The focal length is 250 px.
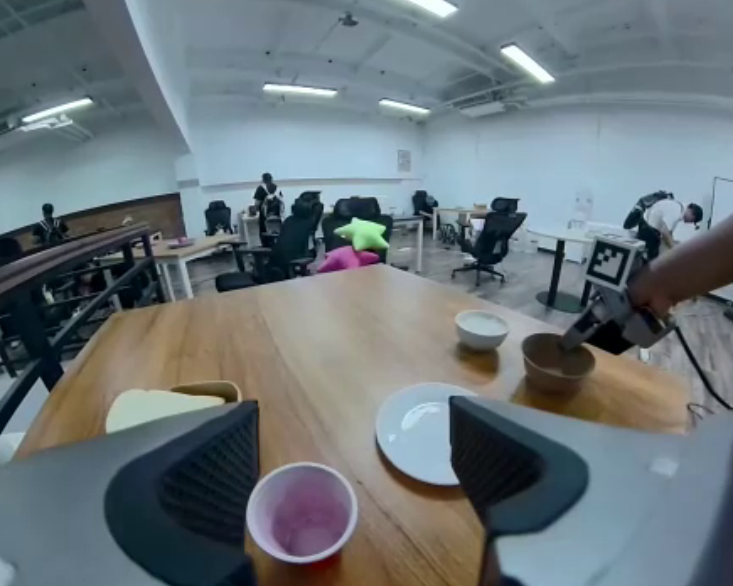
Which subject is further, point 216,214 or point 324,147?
point 324,147

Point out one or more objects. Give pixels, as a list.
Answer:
- pink cup (299, 514)

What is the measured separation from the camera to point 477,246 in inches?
110.85

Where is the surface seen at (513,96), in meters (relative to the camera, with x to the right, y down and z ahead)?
(2.810, -3.686, 3.633)

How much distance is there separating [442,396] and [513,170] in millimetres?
5751

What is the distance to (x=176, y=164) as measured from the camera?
3706mm

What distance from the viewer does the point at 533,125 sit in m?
3.880

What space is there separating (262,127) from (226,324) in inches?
217.51

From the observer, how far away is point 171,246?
1.773m

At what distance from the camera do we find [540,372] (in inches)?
12.13

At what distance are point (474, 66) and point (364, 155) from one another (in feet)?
10.458

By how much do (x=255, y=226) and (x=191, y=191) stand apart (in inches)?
58.09

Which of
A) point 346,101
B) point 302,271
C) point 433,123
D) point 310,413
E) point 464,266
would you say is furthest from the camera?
point 433,123

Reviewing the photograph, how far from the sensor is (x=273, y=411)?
0.317 metres

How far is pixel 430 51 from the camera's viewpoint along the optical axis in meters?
3.118

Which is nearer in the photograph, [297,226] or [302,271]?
[302,271]

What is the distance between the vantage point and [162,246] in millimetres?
1886

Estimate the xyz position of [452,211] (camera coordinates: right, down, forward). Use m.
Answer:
(1.789, -1.689, 4.941)
